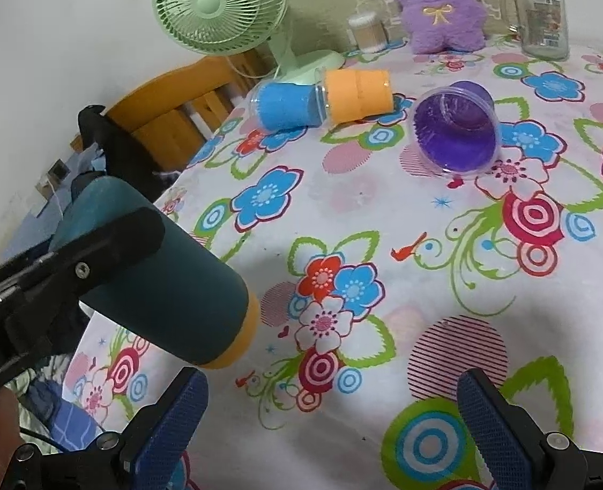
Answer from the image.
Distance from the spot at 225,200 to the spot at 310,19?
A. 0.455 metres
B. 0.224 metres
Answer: A
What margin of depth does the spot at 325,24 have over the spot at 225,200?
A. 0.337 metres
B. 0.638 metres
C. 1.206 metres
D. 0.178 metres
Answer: D
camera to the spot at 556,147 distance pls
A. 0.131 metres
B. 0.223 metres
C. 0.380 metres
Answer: B
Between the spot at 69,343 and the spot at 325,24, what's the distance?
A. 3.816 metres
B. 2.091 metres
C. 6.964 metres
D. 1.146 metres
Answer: D
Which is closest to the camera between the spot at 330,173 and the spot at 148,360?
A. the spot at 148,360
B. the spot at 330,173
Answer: A
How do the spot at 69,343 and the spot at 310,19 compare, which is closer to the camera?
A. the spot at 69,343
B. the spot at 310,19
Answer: B
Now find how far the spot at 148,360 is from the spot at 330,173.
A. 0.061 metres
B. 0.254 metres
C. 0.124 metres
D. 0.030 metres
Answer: B
